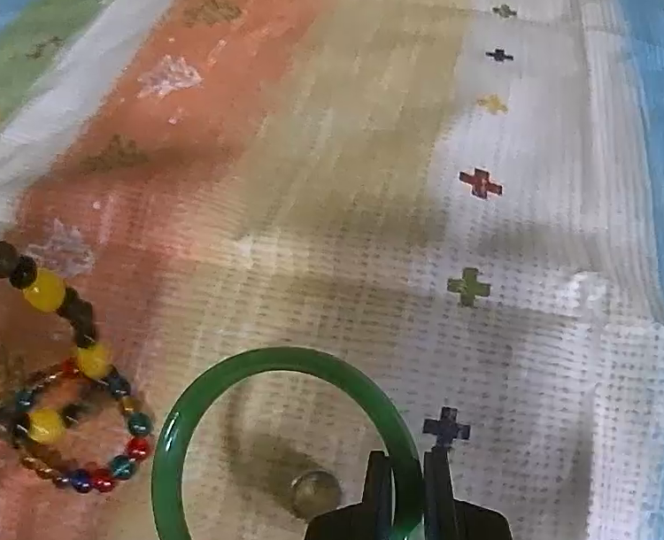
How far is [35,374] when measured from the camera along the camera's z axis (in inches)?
8.29

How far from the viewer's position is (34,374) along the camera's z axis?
211 mm

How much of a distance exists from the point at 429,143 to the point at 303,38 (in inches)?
4.83

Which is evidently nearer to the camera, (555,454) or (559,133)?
(555,454)

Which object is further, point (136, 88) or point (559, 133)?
point (136, 88)

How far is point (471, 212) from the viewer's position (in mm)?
229

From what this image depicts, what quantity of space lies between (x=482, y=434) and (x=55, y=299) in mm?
147

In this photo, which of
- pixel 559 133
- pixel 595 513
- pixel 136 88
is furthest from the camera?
pixel 136 88

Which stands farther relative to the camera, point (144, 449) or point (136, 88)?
point (136, 88)

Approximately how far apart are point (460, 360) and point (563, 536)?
74 millimetres

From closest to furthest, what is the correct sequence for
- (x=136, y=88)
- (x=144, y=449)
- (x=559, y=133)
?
(x=144, y=449) → (x=559, y=133) → (x=136, y=88)

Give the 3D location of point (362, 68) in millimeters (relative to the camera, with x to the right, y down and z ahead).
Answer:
(14, -115, 296)

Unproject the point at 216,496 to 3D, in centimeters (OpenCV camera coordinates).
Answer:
(-4.3, 7.8, 17.8)

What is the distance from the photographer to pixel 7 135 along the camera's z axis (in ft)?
0.99

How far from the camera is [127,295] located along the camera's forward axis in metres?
0.23

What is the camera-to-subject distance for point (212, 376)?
0.447ft

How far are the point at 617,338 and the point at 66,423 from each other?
222mm

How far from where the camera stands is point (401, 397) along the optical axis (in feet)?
0.62

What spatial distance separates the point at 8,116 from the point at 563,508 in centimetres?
38.6

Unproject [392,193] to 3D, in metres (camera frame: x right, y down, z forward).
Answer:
(0.026, -0.034, 0.239)

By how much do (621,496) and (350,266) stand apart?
137 mm

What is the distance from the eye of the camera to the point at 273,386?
7.81 inches

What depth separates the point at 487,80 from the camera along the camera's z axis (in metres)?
0.28
